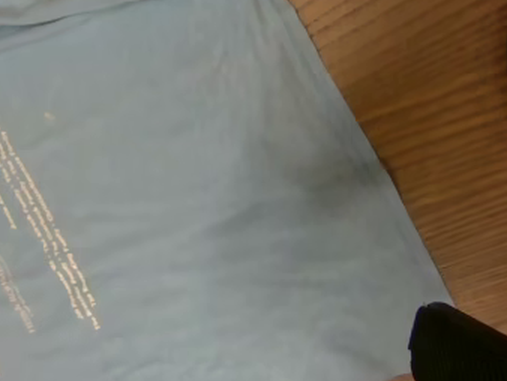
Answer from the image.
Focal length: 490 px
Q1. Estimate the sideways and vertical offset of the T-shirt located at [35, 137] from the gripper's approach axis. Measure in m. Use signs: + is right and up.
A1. (-0.12, -0.08)

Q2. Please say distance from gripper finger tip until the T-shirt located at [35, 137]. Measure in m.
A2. 0.32

